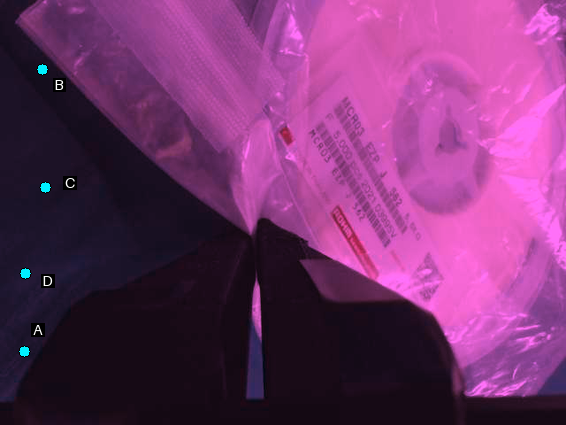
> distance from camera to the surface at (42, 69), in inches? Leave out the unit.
5.9
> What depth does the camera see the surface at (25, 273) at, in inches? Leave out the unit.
5.3
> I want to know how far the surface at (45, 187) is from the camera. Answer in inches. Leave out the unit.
5.4
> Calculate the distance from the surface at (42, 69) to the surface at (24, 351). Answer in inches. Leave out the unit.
2.9
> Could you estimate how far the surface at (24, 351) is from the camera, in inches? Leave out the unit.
5.3
